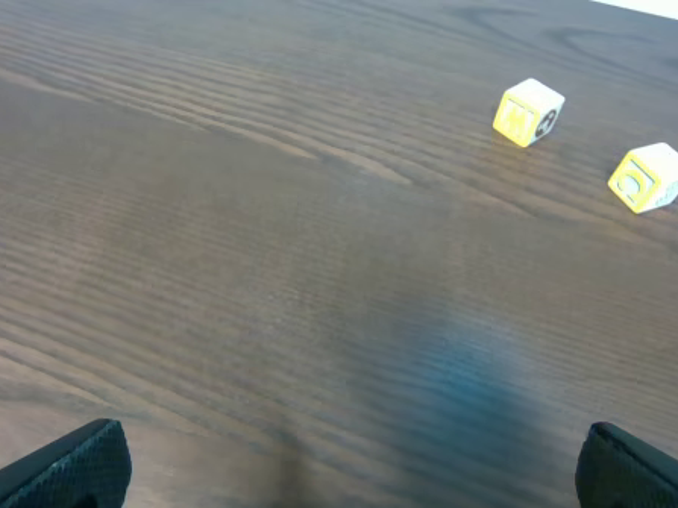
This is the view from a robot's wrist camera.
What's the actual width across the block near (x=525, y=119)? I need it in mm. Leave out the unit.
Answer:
40
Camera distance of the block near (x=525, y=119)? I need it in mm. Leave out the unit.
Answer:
328
